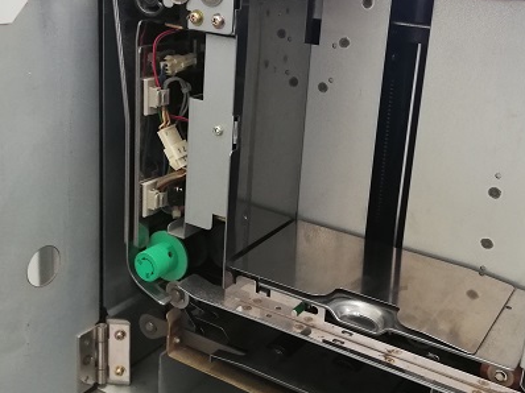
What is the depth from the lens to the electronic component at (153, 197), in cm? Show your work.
Edge pixels: (152, 178), (152, 215)
True size across the view ~ 2.6 cm
Size in pixels = 215 - 178 = 37 px
Focal length ~ 680 px
Depth = focal length * true size / size in pixels = 680 * 2.6 / 37 = 47.8 cm
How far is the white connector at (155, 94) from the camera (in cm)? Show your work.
Edge pixels: (151, 77), (151, 115)
True size across the view ~ 2.6 cm
Size in pixels = 115 - 77 = 38 px
Depth = focal length * true size / size in pixels = 680 * 2.6 / 38 = 46.5 cm
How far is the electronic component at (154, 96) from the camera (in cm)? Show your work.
Edge pixels: (150, 77), (150, 115)
True size across the view ~ 2.6 cm
Size in pixels = 115 - 77 = 38 px
Depth = focal length * true size / size in pixels = 680 * 2.6 / 38 = 46.5 cm
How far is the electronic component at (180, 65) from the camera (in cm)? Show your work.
Edge pixels: (160, 65), (196, 62)
True size across the view ~ 2.5 cm
Size in pixels = sqrt((196 - 160)**2 + (65 - 62)**2) = 36 px
Depth = focal length * true size / size in pixels = 680 * 2.5 / 36 = 47.2 cm
